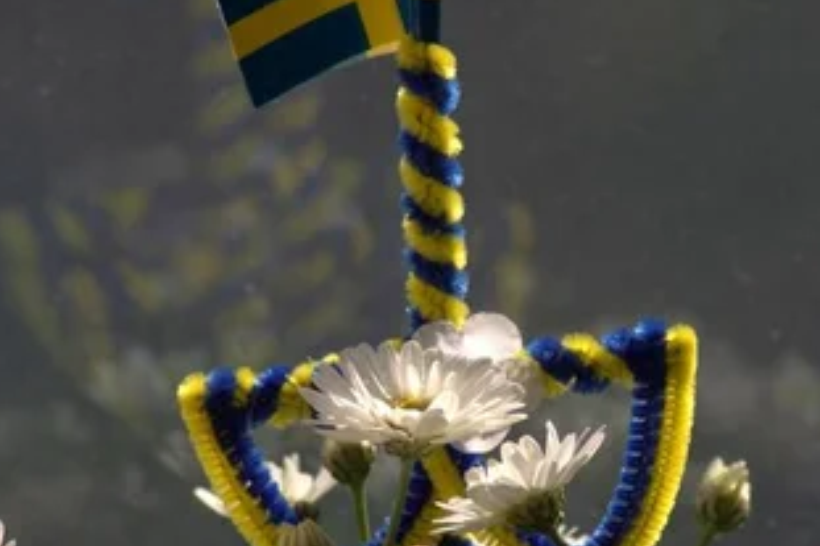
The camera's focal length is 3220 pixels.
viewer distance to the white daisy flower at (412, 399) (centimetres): 55.5
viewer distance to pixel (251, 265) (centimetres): 81.7
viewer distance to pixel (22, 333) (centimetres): 80.6
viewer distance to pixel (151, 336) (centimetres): 81.3
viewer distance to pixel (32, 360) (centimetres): 80.8
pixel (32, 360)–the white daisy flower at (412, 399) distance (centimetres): 27.2
